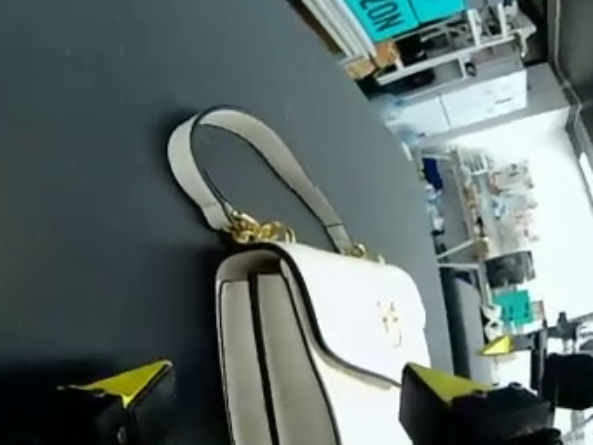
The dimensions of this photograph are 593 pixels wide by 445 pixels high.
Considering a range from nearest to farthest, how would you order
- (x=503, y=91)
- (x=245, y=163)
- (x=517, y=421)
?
1. (x=517, y=421)
2. (x=245, y=163)
3. (x=503, y=91)

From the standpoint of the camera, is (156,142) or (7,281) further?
(156,142)

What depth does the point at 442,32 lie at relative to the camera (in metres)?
3.289

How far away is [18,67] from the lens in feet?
0.359

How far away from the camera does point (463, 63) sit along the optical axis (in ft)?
11.874

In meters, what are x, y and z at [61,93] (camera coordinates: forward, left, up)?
(0.128, 0.100, 0.057)

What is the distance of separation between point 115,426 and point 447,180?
5386 millimetres

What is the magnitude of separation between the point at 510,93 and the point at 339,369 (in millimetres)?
4970

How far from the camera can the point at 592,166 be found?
13.593 ft

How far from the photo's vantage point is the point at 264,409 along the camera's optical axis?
6.05 inches

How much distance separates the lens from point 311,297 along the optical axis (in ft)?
0.514

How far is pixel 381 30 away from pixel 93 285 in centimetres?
107.5

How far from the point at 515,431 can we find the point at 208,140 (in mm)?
203

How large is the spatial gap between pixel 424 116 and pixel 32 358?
4.724 m

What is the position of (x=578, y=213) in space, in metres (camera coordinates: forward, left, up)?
(4.279, -4.145, 0.187)

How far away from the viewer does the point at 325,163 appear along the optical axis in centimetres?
35.9

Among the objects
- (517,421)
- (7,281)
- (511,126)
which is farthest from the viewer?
(511,126)

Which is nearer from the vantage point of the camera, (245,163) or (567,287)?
(245,163)

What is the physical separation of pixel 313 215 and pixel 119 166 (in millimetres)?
181

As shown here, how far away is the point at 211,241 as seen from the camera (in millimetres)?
192

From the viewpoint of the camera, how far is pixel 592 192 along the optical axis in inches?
165.50

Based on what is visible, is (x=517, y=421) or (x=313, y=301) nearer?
(x=517, y=421)

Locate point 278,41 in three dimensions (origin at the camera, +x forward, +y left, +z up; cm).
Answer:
(34.3, 1.8, 18.4)
